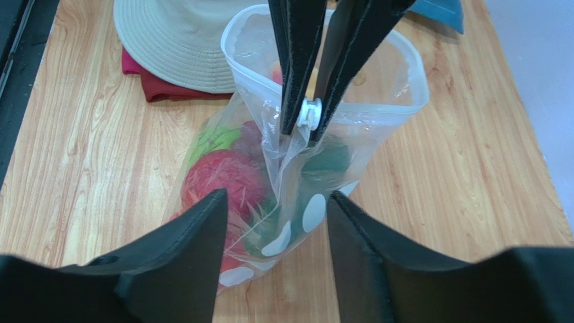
Input: Range to point [29, 170]? Report lengths in metres.
Output: Approximately 0.334 meters.
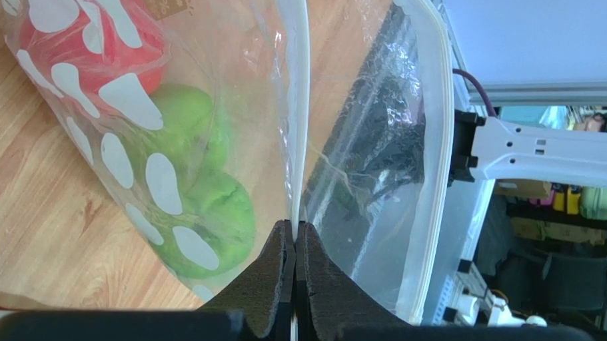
Input: Range to point [502, 254]? Report lengths in metres.
Output: Approximately 3.656 meters.
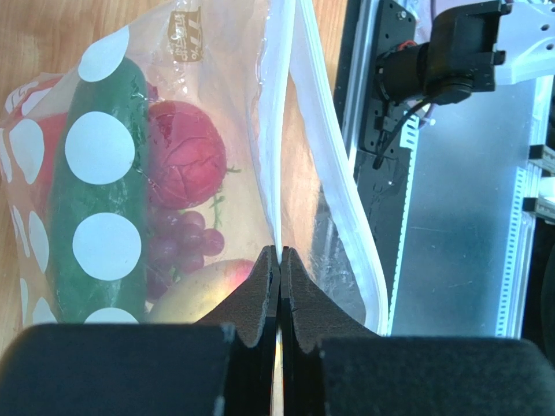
Input: Range to point [387, 18]? Report lengths in metres.
Output: Approximately 0.472 meters.
